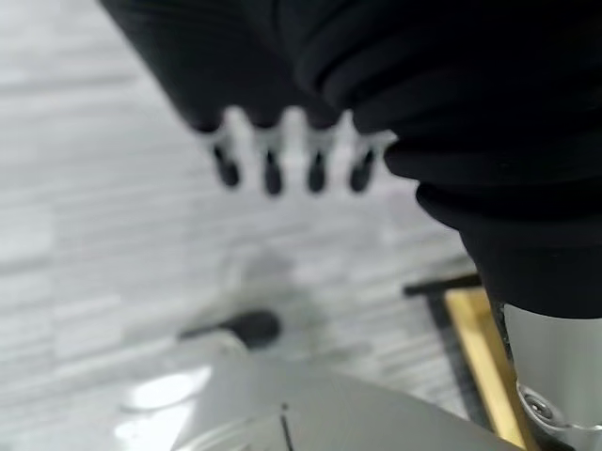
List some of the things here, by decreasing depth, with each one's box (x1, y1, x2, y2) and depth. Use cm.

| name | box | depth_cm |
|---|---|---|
| black plastic part | [403, 273, 482, 297] | 56.1 |
| black plastic part | [218, 310, 281, 350] | 55.7 |
| yellow wooden frame | [445, 288, 538, 451] | 53.8 |
| black plastic part | [308, 152, 326, 194] | 17.7 |
| black plastic part | [263, 151, 283, 196] | 17.4 |
| black plastic part | [214, 146, 241, 188] | 16.0 |

